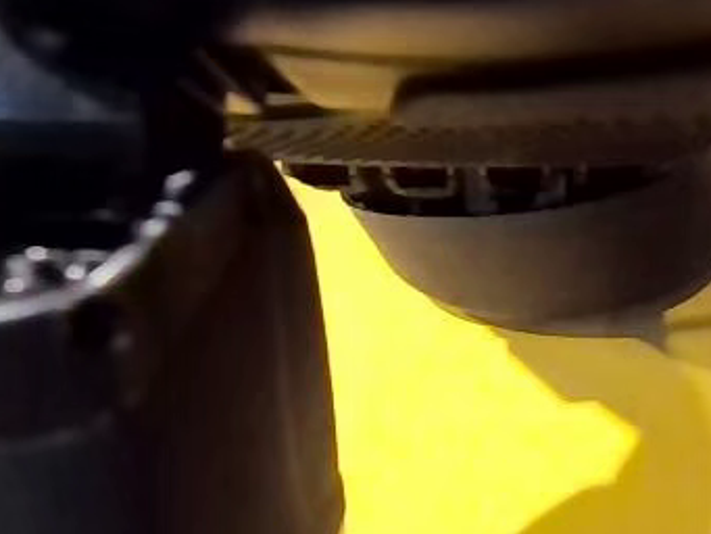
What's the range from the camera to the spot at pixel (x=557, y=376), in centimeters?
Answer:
12.9
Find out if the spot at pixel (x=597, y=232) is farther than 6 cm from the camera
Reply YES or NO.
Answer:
YES
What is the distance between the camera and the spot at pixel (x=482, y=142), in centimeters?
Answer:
6.6
